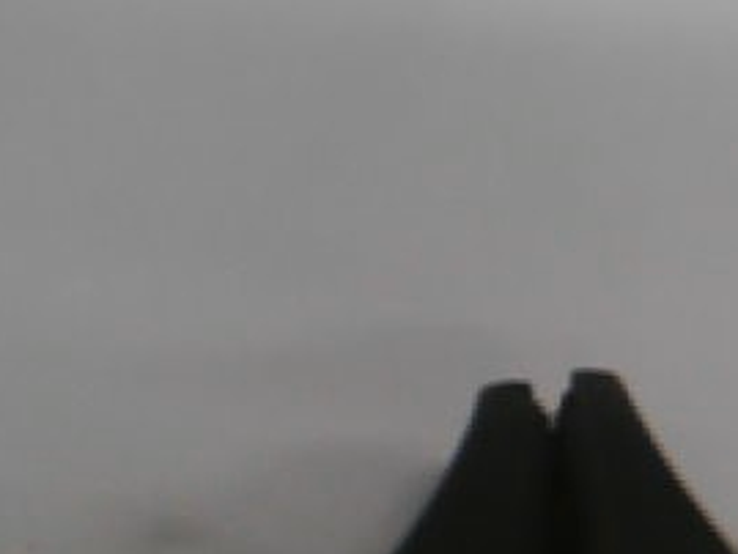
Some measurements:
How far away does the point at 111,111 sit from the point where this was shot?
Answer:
about 6.1 inches
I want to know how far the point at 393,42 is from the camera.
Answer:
about 5.9 inches
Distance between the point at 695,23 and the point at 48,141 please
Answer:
about 2.9 inches
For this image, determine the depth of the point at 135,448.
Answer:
about 5.9 inches
